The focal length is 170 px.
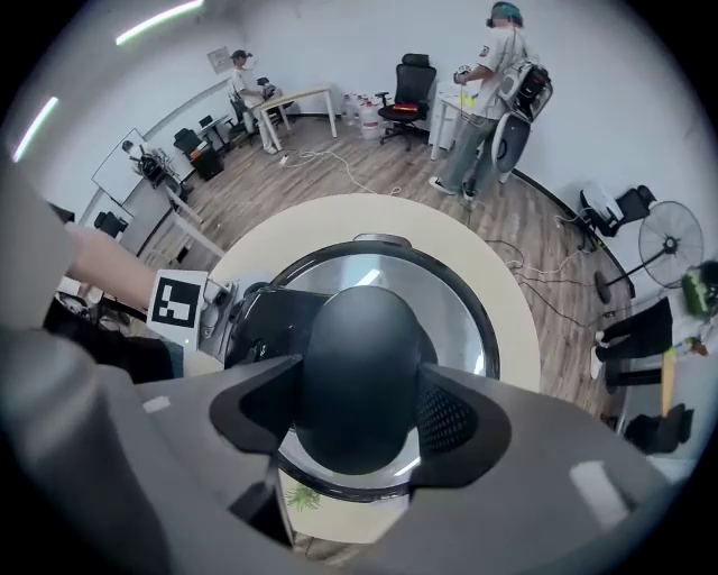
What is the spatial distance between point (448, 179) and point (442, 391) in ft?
6.069

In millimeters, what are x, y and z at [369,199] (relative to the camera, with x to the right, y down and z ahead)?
(38, -262, 513)

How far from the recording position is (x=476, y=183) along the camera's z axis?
50.90 inches

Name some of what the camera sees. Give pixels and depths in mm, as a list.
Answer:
- rounded black knob [362, 361]: 94 mm

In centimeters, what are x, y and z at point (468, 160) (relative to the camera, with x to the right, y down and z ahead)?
(97.1, -106.1, 114.3)

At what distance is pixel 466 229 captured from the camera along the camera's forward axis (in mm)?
447

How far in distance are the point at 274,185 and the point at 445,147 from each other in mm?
2308

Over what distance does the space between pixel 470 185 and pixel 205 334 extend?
2007 mm

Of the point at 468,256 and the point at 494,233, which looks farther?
the point at 494,233

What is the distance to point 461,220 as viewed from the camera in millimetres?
1337

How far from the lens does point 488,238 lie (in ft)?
4.088

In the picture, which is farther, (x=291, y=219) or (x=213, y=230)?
(x=213, y=230)

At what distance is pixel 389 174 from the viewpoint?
5.471ft

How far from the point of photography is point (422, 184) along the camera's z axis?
156.2 centimetres

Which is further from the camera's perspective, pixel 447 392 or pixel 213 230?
pixel 213 230

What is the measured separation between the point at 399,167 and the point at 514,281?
1.863 meters

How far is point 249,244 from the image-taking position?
482 millimetres

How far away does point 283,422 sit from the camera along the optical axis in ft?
0.296
